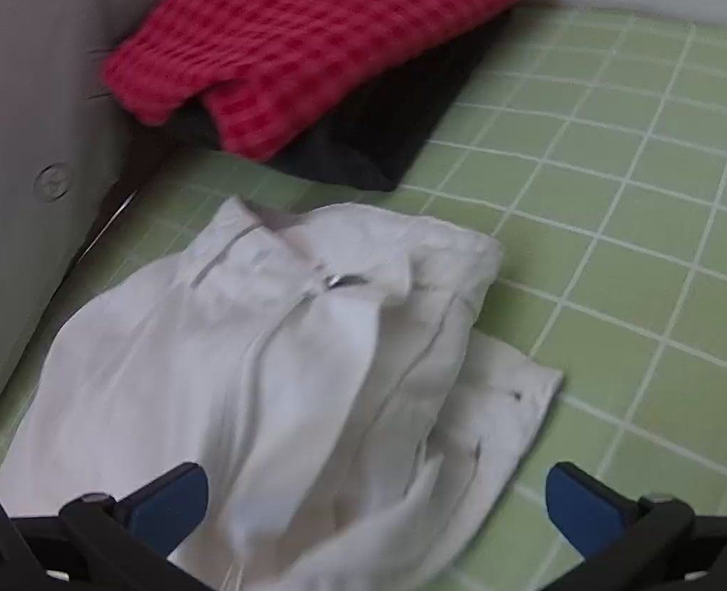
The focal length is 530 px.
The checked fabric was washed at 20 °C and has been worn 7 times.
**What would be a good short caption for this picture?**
Laundry on green tiles

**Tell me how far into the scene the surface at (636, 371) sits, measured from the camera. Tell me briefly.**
It's 0.174 meters away.

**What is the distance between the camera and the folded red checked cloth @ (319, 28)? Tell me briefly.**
Estimated at 0.263 meters.

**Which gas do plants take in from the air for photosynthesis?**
Carbon dioxide

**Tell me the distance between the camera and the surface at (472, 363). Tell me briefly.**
0.202 meters or so.

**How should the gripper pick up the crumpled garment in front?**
Pinch a raised fold of the fabric and lift it slowly so it doesn't slip.

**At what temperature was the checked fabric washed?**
It was washed at 20 °C.

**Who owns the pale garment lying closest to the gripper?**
The photo can't tell.

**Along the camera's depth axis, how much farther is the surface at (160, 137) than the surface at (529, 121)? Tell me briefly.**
0.162 meters.

